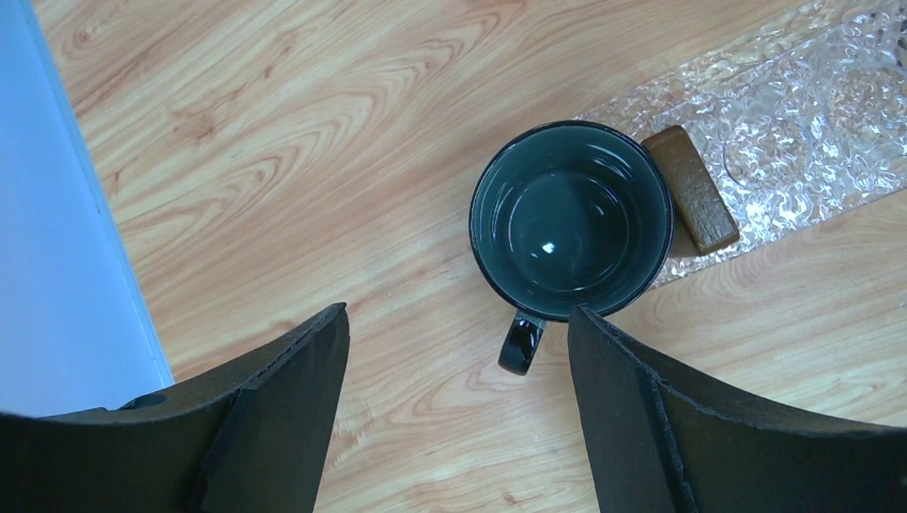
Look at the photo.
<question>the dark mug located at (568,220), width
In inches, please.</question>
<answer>3.5 in</answer>
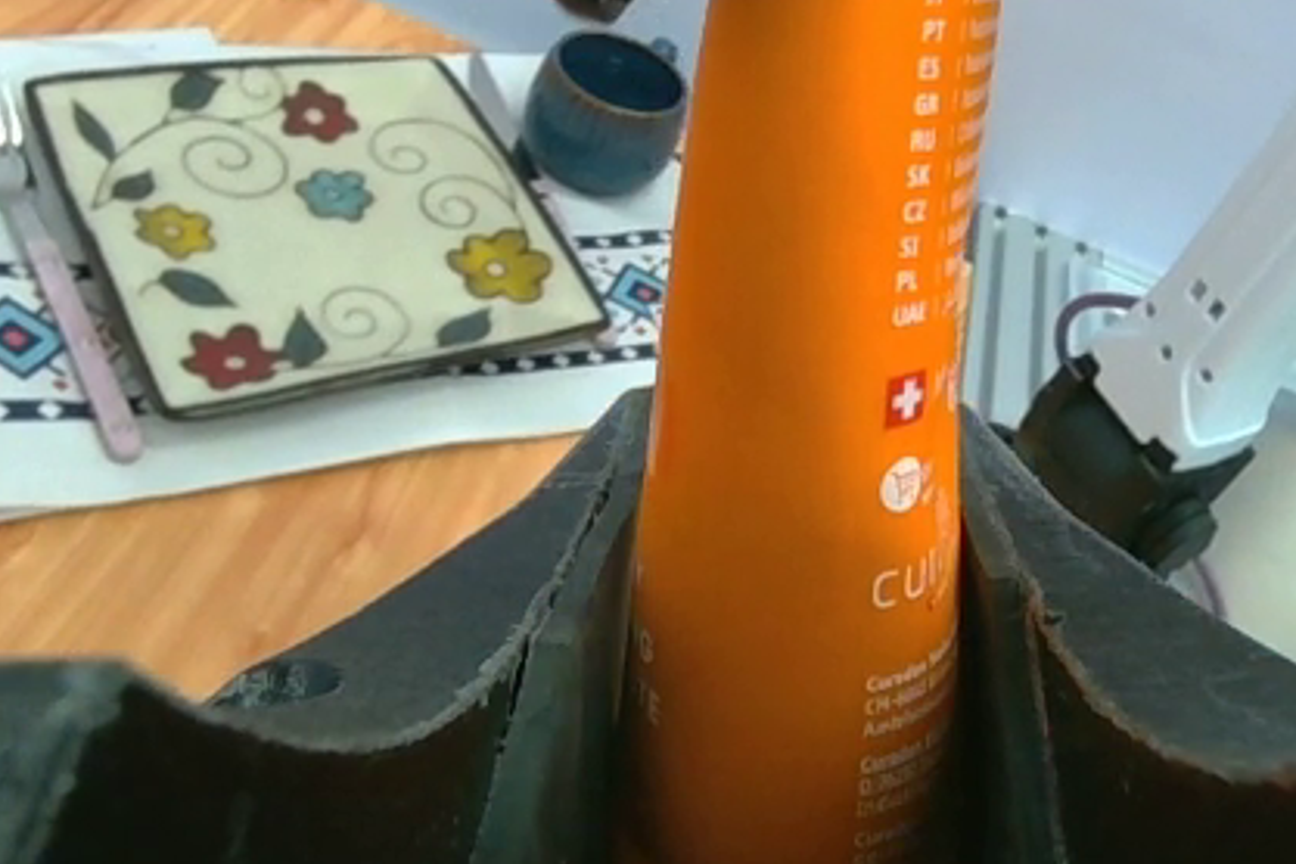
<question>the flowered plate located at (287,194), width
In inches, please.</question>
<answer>8.3 in</answer>
